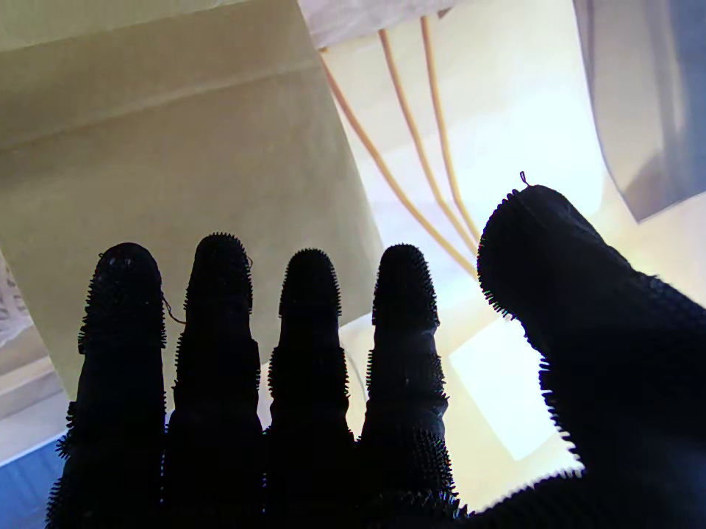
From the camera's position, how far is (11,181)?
184 millimetres

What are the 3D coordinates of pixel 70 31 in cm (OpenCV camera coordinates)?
(-15.3, -12.7, 20.2)

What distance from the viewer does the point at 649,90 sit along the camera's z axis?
2.291ft

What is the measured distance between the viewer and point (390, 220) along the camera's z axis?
1.837ft

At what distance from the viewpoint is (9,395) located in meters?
0.337

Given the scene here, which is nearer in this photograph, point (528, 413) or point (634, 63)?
point (528, 413)

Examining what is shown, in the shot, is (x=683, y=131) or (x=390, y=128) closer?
(x=390, y=128)

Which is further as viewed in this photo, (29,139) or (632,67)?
(632,67)

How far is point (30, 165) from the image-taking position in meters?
0.188

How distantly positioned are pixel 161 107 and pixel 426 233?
1.332 ft

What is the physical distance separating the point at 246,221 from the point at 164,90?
88 millimetres

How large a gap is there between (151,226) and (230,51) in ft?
0.388

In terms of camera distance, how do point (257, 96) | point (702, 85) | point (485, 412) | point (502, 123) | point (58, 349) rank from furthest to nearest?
point (702, 85) > point (502, 123) > point (485, 412) > point (257, 96) > point (58, 349)

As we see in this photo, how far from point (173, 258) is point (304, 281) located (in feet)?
0.412

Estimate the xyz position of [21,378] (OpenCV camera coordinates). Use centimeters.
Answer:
(-31.5, 10.8, 34.6)

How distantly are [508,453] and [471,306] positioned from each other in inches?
7.56

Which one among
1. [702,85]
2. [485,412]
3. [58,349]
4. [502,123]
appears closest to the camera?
[58,349]

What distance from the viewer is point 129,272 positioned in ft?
0.296

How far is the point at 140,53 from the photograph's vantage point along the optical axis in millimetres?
217

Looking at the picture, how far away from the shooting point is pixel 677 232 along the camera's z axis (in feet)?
2.429

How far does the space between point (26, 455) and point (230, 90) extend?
0.373 metres

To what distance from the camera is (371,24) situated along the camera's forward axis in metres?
0.499

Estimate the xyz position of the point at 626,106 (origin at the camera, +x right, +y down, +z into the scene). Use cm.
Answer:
(42.8, -24.9, 68.9)
